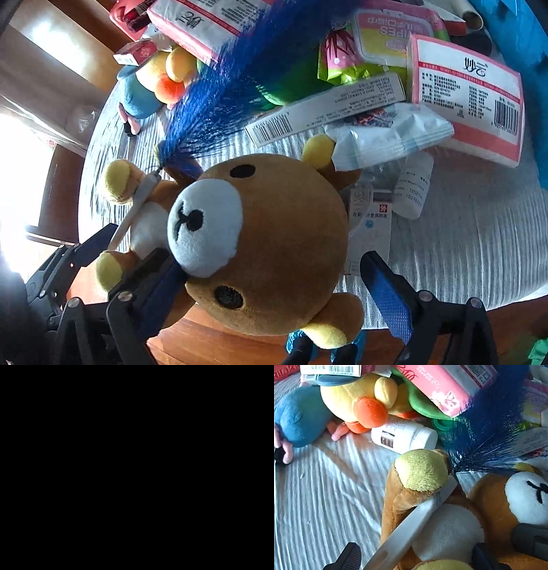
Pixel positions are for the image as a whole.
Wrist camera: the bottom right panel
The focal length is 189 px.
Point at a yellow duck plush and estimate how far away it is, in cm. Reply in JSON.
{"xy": [359, 398], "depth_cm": 19.3}
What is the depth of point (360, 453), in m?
0.253
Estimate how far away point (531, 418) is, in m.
0.233
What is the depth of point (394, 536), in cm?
10.7
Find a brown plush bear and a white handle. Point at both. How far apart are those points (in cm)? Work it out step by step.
Brown plush bear: at (450, 531), depth ~ 11.2 cm
White handle: at (408, 528), depth ~ 10.8 cm
Offset in the image plane ~ 2.6 cm
Depth offset = 11.2 - 10.8 = 0.4 cm
Distance = sqrt(offset in the image plane**2 + depth offset**2) = sqrt(2.6**2 + 0.4**2) = 2.6 cm
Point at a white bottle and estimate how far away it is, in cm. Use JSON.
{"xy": [405, 435], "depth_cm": 21.5}
